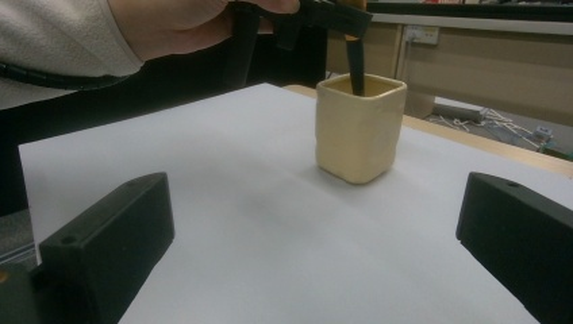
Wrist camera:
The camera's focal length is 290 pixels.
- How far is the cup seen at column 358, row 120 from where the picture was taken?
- Roughly 304 millimeters.
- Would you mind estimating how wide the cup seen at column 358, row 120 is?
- Roughly 94 millimeters.
